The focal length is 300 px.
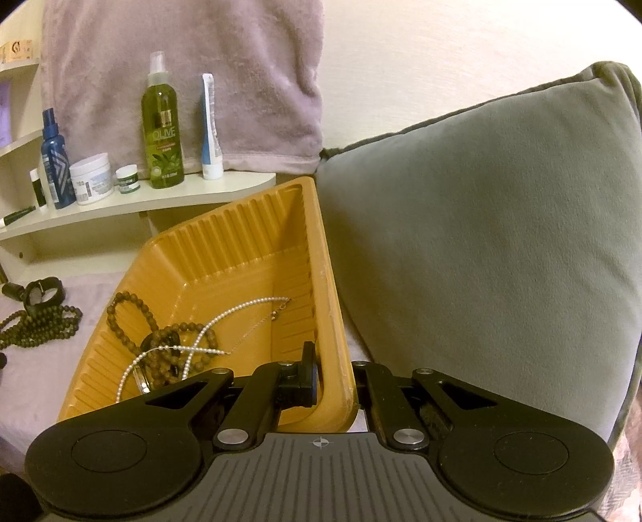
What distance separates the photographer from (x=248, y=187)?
33.0cm

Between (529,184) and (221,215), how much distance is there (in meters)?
0.28

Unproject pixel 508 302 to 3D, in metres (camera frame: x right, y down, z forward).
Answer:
(0.111, 0.014, 0.153)

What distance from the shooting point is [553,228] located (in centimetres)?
13.2

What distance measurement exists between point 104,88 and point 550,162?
1.574 feet

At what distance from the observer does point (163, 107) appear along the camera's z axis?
0.898ft

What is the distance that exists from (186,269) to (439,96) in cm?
45.1

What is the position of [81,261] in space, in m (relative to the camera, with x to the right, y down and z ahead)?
(-0.388, -0.026, 0.365)

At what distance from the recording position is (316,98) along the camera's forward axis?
1.116 ft

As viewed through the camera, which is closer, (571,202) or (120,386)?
(571,202)

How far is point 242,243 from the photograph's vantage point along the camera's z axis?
12.53 inches

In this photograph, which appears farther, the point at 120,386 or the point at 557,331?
the point at 120,386

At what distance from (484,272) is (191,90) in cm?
37.4

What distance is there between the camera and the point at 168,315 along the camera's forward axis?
0.28 meters

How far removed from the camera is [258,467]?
0.04 metres

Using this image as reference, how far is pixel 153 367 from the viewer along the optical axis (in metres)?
0.20

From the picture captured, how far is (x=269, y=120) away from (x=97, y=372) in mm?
337

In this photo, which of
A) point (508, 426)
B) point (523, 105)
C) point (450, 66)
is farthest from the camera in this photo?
point (450, 66)

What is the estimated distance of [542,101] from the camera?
0.13 m

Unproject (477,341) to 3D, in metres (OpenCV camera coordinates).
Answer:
(0.098, 0.040, 0.168)

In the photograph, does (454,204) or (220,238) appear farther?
(220,238)

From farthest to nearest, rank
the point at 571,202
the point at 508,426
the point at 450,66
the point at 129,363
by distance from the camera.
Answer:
the point at 450,66, the point at 129,363, the point at 571,202, the point at 508,426
